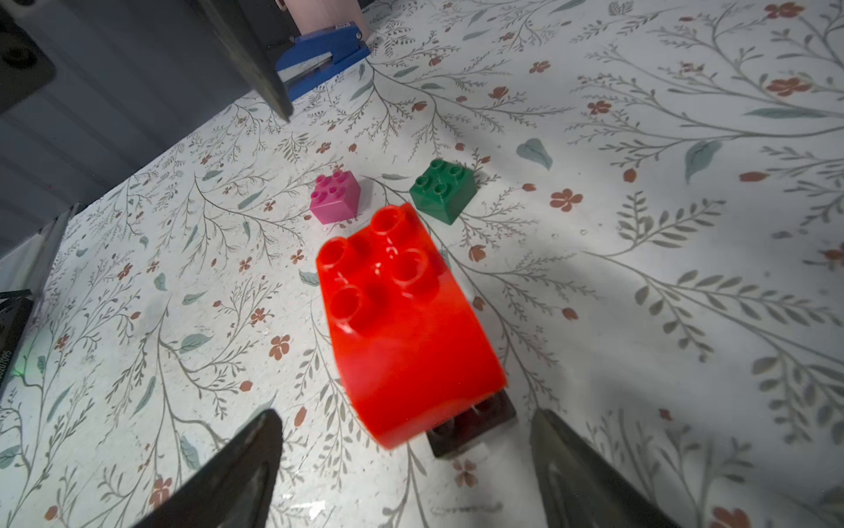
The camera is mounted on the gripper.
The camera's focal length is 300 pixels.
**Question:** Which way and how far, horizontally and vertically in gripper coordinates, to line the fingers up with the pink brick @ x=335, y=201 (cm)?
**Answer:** Left by 5.8 cm / up by 2.4 cm

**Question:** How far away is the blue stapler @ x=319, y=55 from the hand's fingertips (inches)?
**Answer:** Approx. 17.5 in

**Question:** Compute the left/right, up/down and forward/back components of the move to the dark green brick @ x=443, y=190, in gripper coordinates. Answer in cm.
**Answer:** Right by 2.0 cm / up by 4.0 cm / forward by 12.3 cm

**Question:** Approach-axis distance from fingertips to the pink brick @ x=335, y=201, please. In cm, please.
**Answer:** Approx. 15.7 cm

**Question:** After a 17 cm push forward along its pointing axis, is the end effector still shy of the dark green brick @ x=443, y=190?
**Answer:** No

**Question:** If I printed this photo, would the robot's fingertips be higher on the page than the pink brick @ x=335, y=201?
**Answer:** No

